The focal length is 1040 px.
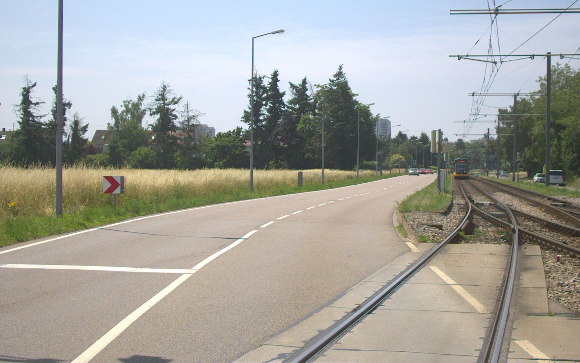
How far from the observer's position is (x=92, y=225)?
23869 millimetres

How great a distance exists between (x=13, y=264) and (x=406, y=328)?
734cm

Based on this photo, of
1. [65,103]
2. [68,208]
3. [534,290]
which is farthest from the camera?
[68,208]

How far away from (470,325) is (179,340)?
296cm

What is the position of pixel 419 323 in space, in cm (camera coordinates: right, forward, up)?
(133, 1044, -146)

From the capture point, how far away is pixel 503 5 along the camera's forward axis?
38.1 metres

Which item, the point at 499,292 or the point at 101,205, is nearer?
the point at 499,292

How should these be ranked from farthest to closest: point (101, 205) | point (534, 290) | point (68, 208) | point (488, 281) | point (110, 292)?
point (101, 205)
point (68, 208)
point (488, 281)
point (534, 290)
point (110, 292)

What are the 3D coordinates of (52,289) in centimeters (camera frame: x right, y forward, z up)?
(-285, 1248, -133)

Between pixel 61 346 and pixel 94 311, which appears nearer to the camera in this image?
pixel 61 346

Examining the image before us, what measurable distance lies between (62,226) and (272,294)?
11115mm

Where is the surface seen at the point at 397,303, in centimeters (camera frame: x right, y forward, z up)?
(126, 1191, -143)

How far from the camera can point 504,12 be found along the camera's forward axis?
1496 inches

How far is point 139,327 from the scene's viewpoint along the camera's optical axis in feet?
32.0

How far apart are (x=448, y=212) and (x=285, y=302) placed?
24021 mm

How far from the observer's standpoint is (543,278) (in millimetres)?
14604

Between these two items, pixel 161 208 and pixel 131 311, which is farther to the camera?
pixel 161 208

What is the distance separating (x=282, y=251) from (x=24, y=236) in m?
4.82

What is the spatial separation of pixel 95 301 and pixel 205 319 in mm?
1782

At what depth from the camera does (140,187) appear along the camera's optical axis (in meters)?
34.2

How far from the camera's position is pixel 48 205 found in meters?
25.9

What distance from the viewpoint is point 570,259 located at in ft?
63.7

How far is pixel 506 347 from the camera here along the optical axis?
368 inches
